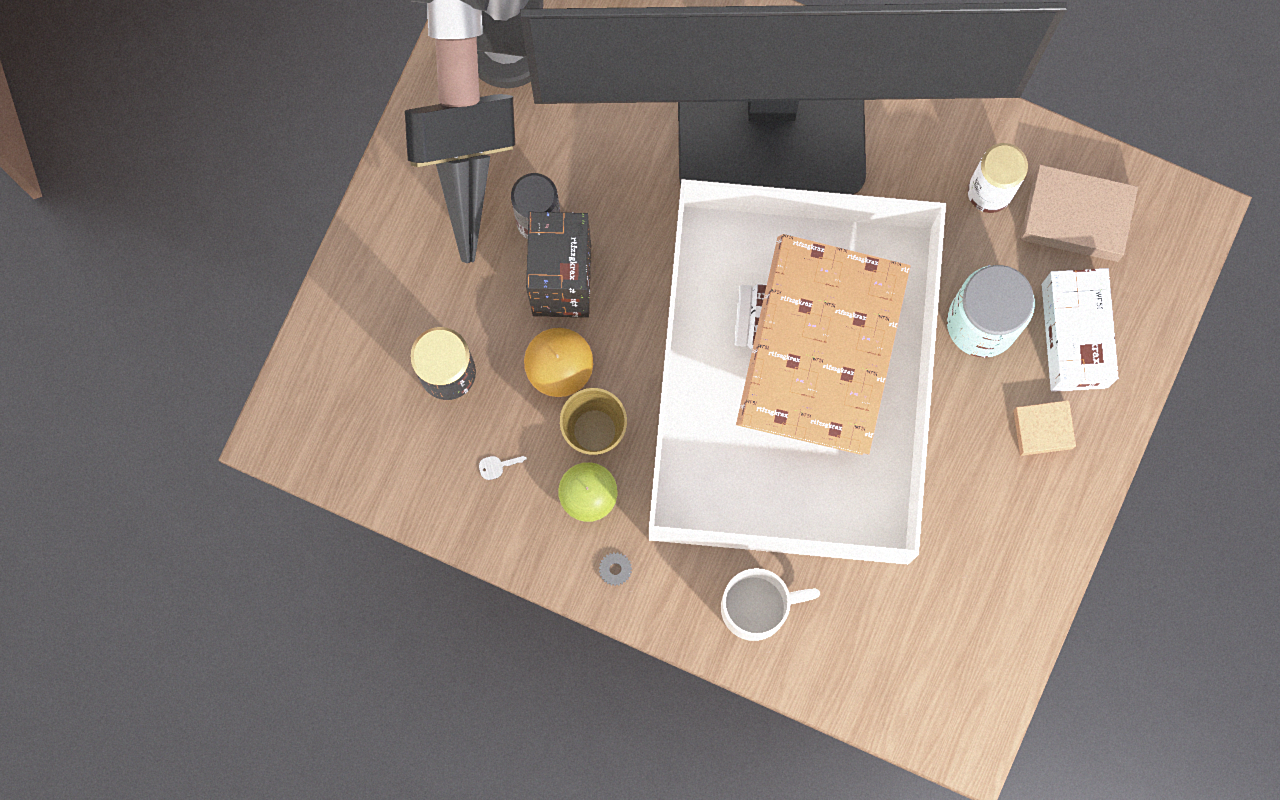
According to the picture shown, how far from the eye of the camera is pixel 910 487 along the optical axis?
306.5 cm

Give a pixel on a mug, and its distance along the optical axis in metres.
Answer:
(759,603), 3.045 metres

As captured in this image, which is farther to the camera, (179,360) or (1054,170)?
(179,360)

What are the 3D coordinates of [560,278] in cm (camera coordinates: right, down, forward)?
(-8.8, -13.4, 292.9)

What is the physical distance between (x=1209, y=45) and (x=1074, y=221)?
109.1cm

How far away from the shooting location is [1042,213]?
121.01 inches

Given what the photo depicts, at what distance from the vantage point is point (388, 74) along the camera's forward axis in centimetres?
404.1

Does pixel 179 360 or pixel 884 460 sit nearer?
pixel 884 460

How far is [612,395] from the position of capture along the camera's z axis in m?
3.003

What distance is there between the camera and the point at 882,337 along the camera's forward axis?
9.810 feet

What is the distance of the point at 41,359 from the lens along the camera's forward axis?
397.7 centimetres

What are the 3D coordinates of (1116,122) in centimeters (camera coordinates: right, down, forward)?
(72.4, -42.2, 402.7)

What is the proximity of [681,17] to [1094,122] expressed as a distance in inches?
59.23

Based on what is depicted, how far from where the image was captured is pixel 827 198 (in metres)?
3.007

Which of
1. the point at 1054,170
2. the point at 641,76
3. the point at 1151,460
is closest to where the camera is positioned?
the point at 641,76

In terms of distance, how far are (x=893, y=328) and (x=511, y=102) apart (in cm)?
50.0

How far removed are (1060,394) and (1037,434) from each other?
6.6cm

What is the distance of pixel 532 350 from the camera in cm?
303.1
